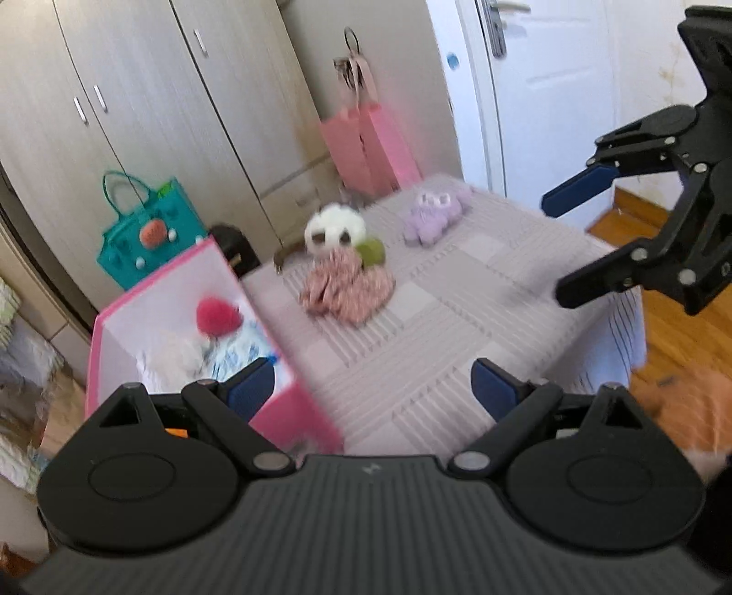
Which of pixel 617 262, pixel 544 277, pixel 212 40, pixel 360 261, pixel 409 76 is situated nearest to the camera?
pixel 617 262

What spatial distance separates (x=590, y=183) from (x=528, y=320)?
18.0cm

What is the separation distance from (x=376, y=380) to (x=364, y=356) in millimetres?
33

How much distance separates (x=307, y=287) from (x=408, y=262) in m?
0.14

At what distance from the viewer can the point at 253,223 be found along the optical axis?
46.54 inches

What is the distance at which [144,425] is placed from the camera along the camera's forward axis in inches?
2.48

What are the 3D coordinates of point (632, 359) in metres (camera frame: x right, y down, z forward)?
(0.340, 0.100, 0.338)

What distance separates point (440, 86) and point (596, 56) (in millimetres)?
796

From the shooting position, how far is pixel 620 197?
50.92 inches

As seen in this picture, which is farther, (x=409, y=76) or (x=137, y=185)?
(x=137, y=185)

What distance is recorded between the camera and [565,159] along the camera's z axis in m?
0.98

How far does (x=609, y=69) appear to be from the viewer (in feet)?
2.95

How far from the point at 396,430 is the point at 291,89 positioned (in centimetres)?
117.0

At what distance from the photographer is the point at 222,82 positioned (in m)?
0.89

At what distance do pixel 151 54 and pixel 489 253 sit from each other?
1081 mm

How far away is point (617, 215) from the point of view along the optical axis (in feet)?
4.24

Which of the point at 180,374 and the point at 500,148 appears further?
the point at 500,148

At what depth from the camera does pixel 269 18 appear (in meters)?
0.88

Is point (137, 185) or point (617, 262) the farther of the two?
point (137, 185)

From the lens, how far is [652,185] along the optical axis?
1109 mm

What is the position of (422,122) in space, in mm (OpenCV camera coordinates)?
(135, -405, 795)

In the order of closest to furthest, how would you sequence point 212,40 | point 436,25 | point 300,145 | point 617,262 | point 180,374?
point 617,262 → point 180,374 → point 436,25 → point 212,40 → point 300,145

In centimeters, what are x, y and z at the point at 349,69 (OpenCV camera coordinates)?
(-5.7, -59.2, 81.9)
